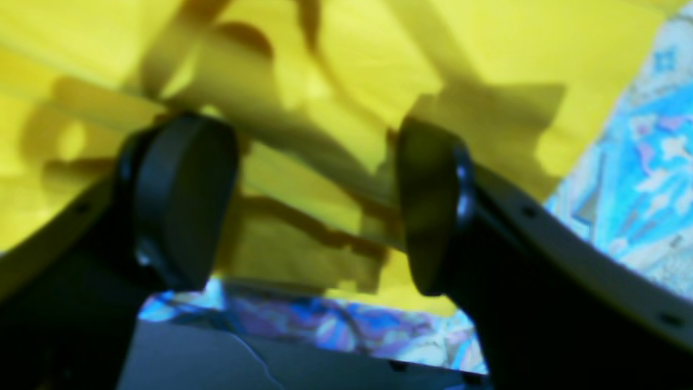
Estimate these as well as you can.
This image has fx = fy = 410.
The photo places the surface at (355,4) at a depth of 98 millimetres.
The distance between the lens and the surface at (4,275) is 57 millimetres.
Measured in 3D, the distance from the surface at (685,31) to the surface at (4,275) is 220 millimetres.
